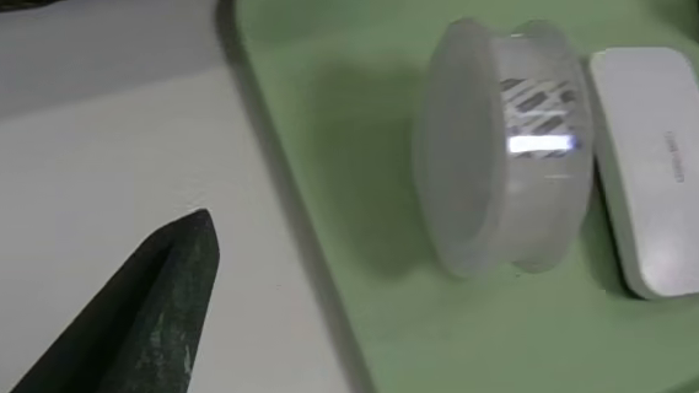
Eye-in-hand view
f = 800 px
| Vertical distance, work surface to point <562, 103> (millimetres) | 100 |
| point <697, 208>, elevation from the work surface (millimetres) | 32 |
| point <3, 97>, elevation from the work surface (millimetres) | 0 |
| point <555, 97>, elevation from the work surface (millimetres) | 100 |
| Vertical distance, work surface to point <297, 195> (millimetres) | 0 |
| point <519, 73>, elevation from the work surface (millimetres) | 100 |
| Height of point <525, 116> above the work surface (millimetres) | 100 |
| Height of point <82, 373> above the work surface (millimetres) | 246 |
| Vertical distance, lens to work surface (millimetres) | 341 |
